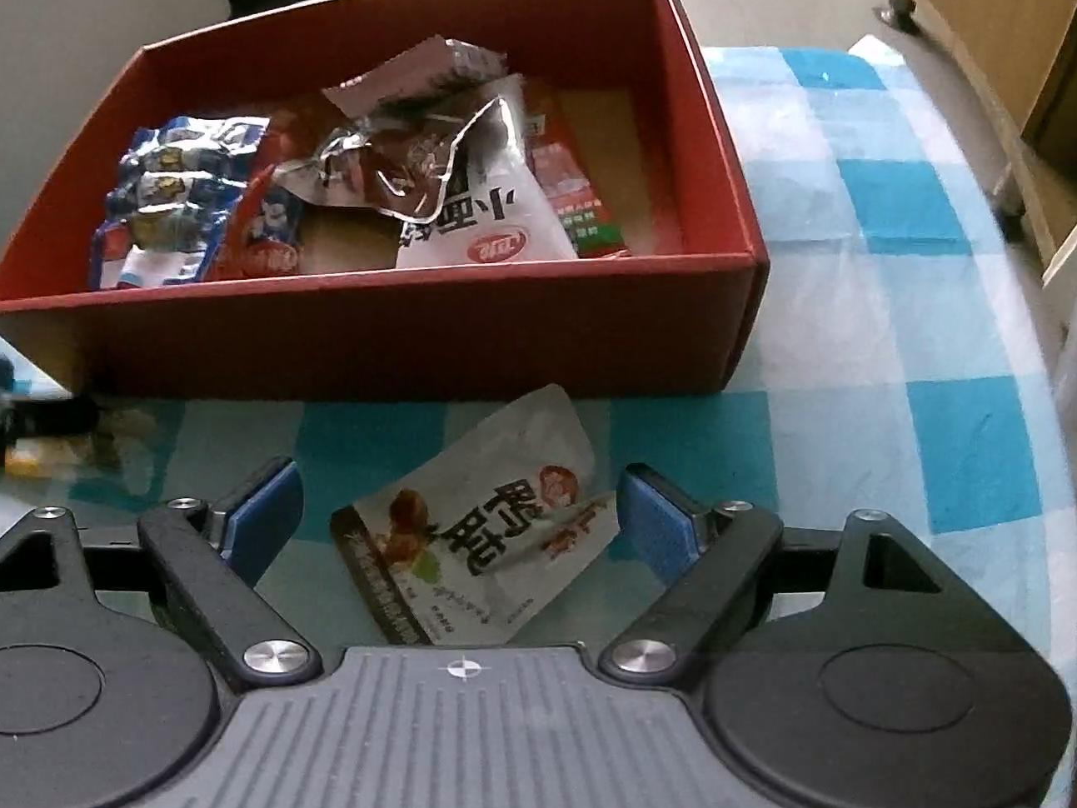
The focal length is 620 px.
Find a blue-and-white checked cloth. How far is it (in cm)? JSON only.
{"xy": [892, 384], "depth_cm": 18.3}
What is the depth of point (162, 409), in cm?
23.8
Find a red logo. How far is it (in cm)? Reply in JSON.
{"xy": [499, 245], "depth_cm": 20.8}
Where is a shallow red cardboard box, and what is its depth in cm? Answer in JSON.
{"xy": [665, 320], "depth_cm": 16.3}
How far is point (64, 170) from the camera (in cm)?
24.6
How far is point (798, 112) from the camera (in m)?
0.256
